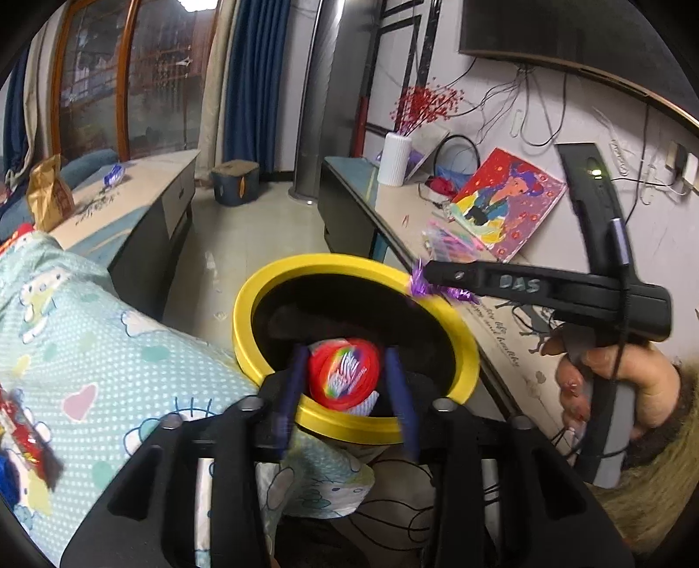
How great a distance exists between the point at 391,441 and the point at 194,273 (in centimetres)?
115.1

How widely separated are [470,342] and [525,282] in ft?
0.604

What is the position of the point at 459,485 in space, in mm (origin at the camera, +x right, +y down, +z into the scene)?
(26, 46, 46)

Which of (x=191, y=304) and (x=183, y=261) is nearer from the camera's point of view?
(x=191, y=304)

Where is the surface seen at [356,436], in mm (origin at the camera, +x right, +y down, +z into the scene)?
(6, 107, 170)

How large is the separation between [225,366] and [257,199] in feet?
5.659

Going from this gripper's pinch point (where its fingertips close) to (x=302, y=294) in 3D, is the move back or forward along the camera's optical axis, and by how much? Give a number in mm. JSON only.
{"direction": "forward", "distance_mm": 233}

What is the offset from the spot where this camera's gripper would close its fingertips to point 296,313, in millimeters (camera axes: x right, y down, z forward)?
(-69, 2, 233)

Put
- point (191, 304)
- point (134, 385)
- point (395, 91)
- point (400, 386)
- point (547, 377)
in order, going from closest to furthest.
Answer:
point (400, 386)
point (134, 385)
point (547, 377)
point (191, 304)
point (395, 91)

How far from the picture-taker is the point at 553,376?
1.163 feet

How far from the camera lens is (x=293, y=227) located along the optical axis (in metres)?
1.469

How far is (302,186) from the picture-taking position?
5.617 ft

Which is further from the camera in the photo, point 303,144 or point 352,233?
point 303,144

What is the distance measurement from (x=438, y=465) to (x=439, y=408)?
0.81 inches

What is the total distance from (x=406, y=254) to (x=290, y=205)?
4.257 ft

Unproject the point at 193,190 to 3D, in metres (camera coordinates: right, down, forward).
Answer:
(-0.882, -0.552, 1.287)

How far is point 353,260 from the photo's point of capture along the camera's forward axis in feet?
1.275

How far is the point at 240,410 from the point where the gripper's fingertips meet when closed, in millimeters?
67

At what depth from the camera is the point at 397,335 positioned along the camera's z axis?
0.398m

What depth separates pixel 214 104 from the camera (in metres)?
1.327

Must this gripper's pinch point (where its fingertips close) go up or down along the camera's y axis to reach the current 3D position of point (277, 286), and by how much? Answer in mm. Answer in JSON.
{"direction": "up", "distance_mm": 35}

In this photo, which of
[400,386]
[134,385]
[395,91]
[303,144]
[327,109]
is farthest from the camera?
[303,144]

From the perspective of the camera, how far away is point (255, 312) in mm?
269

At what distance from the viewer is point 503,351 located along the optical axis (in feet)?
1.281

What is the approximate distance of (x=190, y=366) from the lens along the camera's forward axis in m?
0.160

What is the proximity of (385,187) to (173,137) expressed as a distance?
1.947 metres

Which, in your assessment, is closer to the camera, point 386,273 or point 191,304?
point 386,273
